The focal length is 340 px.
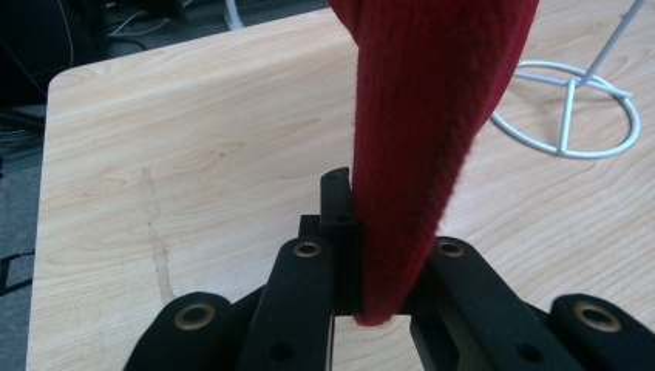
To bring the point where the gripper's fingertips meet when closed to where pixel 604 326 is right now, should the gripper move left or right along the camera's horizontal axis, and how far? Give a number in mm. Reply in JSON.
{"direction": "right", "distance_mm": 36}

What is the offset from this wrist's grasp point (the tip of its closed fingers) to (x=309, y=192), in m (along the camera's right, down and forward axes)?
(-0.024, 0.003, 0.148)

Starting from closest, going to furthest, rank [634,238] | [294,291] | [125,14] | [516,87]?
[294,291]
[634,238]
[516,87]
[125,14]

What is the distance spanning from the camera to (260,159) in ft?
0.924

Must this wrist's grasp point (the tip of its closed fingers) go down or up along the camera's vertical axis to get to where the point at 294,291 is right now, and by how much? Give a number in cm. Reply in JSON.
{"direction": "down", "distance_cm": 1.8}

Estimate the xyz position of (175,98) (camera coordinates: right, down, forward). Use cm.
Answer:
(-15.1, -8.7, 33.2)

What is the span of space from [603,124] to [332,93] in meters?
0.249

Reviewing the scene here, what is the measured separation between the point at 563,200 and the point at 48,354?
0.355 meters

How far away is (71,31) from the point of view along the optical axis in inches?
44.69

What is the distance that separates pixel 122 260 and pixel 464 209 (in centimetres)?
24.4

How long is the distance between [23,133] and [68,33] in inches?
14.59

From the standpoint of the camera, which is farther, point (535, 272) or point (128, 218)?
point (128, 218)

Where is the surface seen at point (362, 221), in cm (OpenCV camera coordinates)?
(0.9, 0.9, 8.3)

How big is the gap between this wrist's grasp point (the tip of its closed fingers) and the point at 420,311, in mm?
44

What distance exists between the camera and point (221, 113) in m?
0.318

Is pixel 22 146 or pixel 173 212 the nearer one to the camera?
pixel 173 212

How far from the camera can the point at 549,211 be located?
0.246 metres

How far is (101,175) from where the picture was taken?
10.76 inches

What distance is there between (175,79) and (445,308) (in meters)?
0.366

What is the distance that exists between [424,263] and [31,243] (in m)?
1.190

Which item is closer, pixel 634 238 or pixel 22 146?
pixel 634 238

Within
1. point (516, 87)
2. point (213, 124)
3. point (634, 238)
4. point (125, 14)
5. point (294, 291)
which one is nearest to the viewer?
point (294, 291)

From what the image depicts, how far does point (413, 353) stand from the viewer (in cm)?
18.9

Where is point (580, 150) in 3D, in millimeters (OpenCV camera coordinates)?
(214, -30, 282)

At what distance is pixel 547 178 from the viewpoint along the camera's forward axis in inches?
10.42

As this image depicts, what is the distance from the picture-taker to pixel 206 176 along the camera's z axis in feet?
0.889

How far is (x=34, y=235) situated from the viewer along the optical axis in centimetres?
92.8
